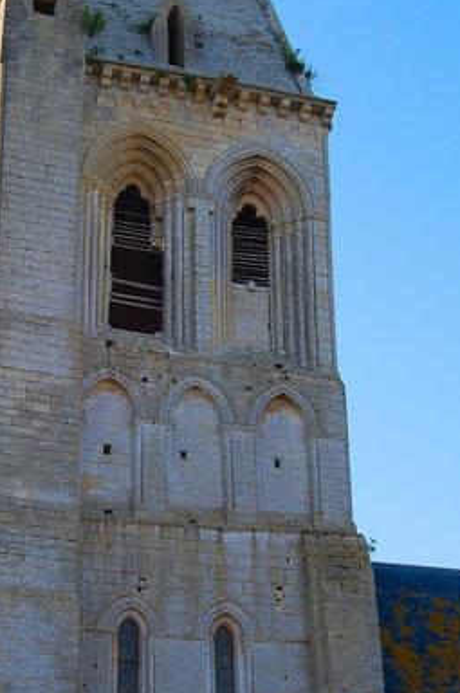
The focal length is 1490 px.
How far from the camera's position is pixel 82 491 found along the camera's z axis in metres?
25.4

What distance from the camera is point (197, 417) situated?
26.9 meters

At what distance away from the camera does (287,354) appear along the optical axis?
2817cm

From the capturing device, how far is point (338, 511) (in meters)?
26.8

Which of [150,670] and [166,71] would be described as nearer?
[150,670]

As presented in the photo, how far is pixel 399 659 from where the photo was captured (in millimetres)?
28475

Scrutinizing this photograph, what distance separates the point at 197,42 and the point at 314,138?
11.4ft

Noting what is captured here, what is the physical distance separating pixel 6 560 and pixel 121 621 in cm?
236

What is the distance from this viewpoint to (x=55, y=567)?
78.4 feet

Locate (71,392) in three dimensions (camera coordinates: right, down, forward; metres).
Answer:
(-2.71, 0.78, 25.56)

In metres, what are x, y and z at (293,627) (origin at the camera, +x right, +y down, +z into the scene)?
(1.08, 4.78, 25.50)

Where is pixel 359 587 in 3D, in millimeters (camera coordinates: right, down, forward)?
(2252, 4176, 25887)

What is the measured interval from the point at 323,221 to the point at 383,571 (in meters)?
7.43

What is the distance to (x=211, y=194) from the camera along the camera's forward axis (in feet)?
95.3

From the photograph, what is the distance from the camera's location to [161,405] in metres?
26.6

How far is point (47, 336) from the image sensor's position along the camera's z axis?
2580cm

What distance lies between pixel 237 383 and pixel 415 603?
6566 mm

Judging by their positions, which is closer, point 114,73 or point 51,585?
point 51,585

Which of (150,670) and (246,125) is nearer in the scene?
(150,670)

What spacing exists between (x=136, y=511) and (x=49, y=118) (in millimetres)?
7531

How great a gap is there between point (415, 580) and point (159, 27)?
1268 cm
